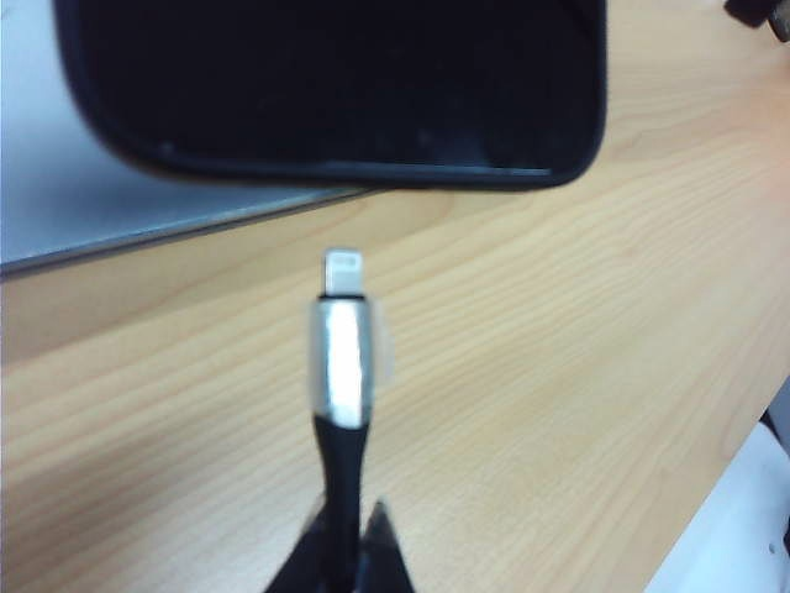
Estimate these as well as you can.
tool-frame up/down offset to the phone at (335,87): up by 3in
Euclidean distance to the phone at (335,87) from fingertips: 3in
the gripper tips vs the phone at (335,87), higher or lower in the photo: lower
